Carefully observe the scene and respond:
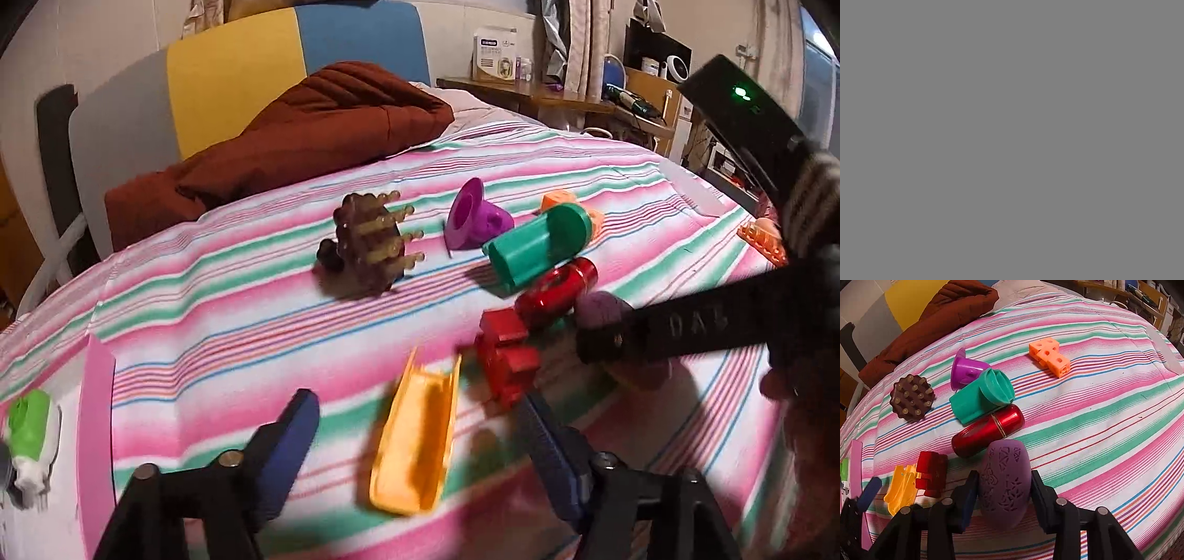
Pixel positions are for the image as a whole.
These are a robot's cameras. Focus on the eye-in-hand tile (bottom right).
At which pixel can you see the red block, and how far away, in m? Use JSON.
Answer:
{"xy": [931, 473], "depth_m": 0.113}

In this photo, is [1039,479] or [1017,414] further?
[1017,414]

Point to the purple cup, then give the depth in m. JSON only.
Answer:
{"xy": [966, 370], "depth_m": 0.159}

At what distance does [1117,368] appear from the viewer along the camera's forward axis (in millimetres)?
162

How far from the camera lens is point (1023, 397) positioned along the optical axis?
0.165 meters

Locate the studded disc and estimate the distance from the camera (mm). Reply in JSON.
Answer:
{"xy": [911, 397], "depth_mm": 154}

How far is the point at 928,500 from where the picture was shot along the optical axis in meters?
0.122

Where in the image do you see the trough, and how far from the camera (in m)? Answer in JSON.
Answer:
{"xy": [901, 489], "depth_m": 0.106}

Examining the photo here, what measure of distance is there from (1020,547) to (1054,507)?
2.65 inches

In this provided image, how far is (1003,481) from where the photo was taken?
0.093 metres

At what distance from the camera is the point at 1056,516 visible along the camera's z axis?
0.064 metres

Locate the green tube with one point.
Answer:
[981, 397]

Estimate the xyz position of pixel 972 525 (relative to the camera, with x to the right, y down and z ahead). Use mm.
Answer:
(-36, 99, 106)

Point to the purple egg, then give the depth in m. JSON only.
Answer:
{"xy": [1004, 483], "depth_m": 0.092}

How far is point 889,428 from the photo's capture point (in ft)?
0.602

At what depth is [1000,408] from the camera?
13.6 centimetres

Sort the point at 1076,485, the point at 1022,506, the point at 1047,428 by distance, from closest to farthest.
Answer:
1. the point at 1022,506
2. the point at 1076,485
3. the point at 1047,428

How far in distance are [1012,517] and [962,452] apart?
0.076 metres

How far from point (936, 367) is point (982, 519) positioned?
24.6 cm

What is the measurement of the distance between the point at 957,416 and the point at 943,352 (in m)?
0.187

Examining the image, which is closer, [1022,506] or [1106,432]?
[1022,506]

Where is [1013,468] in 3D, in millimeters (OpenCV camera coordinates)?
(1, 34, 100)

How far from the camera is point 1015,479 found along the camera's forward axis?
0.308 feet
